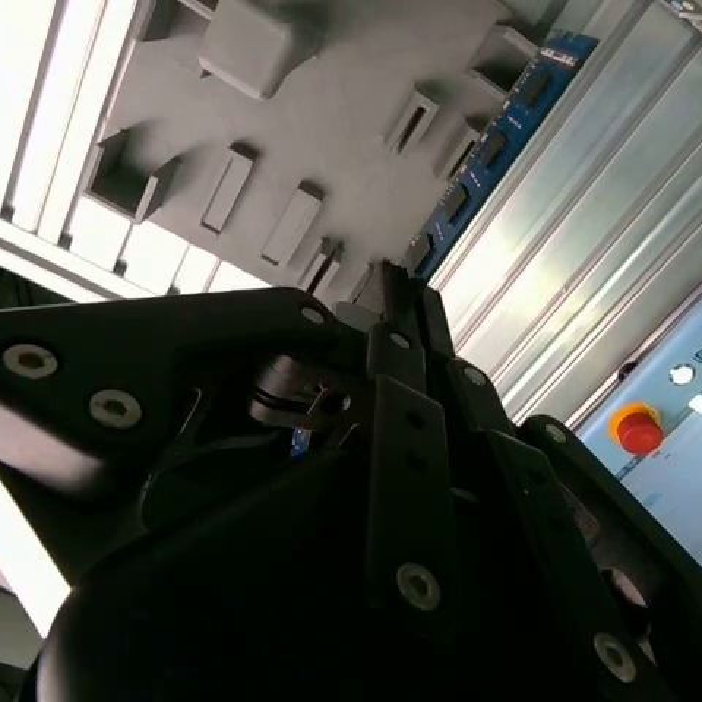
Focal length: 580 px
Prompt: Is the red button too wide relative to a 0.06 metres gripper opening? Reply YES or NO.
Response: NO.

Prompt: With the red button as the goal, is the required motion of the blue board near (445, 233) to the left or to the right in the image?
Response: right

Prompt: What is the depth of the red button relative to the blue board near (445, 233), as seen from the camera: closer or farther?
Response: farther

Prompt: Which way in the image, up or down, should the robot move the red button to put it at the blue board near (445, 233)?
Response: up

